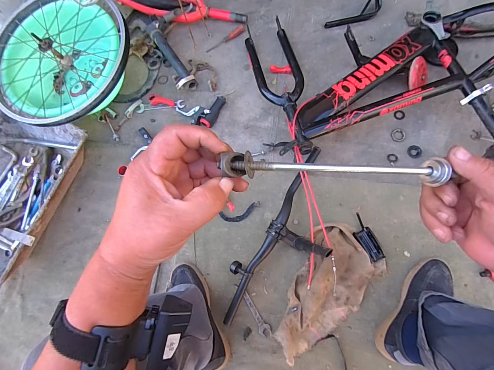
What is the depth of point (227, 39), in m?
0.851
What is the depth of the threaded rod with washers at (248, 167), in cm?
23.1
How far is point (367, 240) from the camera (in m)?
0.690
